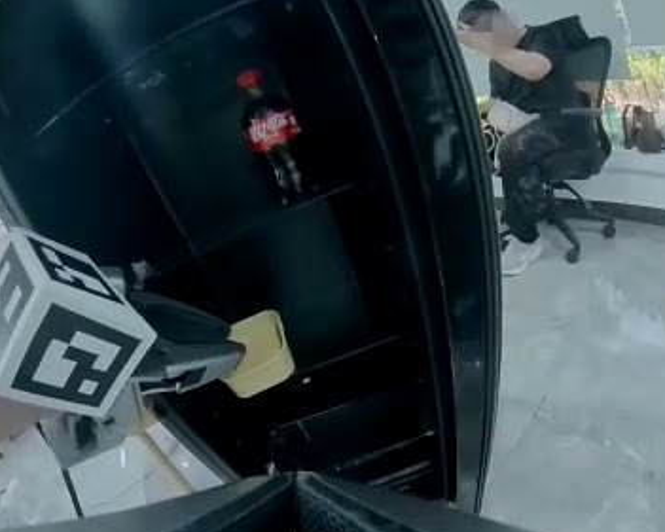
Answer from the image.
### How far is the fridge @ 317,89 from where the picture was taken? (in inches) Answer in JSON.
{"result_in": 10.9}

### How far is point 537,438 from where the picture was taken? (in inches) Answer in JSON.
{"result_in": 21.8}

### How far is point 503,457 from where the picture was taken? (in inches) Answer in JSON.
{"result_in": 21.4}

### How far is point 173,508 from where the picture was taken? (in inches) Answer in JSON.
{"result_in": 2.2}

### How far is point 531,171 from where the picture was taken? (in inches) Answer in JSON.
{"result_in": 43.4}

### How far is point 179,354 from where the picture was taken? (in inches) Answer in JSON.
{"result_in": 7.6}

